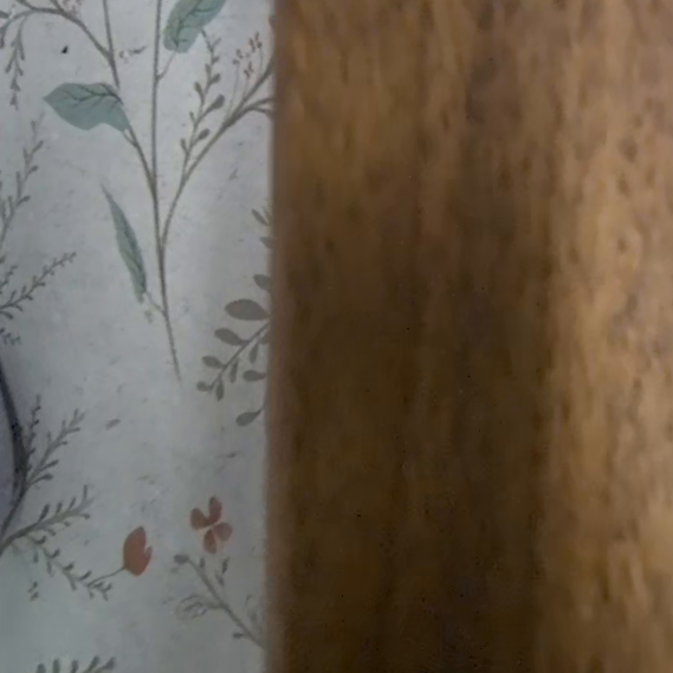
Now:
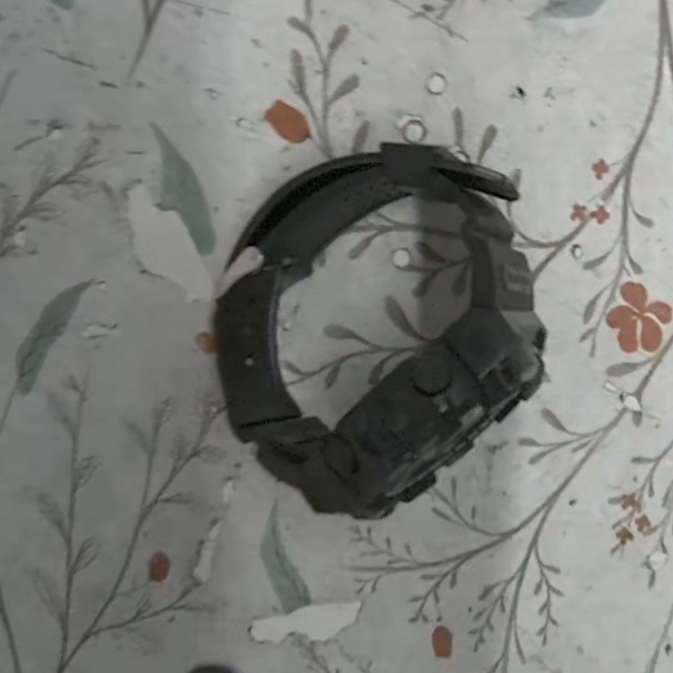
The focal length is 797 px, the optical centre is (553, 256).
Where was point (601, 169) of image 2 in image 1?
out of view
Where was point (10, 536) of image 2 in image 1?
out of view
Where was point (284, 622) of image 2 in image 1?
out of view
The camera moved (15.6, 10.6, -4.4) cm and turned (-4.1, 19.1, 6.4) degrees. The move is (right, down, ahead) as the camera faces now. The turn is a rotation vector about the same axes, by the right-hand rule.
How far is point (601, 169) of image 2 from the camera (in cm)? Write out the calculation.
Same point in image 1: out of view, so can't triangulate
Depth by eye ≈ 18.9 cm
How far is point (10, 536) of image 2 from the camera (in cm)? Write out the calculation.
Same point in image 1: out of view, so can't triangulate
Depth by eye ≈ 21.2 cm
